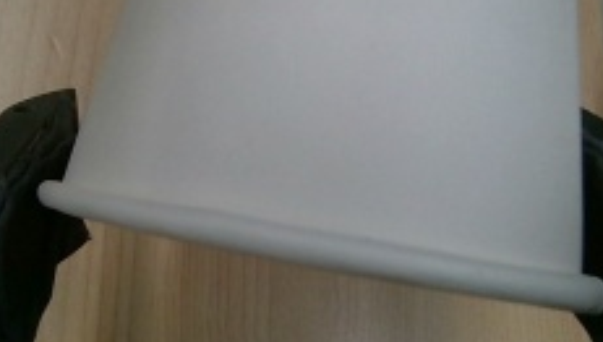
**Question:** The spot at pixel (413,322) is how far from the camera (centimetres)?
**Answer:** Maybe 18.9 cm.

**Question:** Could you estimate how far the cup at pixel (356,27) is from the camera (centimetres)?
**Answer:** Somewhere near 6.5 cm.

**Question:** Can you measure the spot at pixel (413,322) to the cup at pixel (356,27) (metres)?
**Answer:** It's about 0.142 m.

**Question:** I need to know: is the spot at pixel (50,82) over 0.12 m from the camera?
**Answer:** yes

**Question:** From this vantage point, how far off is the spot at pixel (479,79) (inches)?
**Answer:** About 2.6 in.

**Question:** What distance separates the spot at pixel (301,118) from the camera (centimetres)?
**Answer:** That's 6.4 cm.

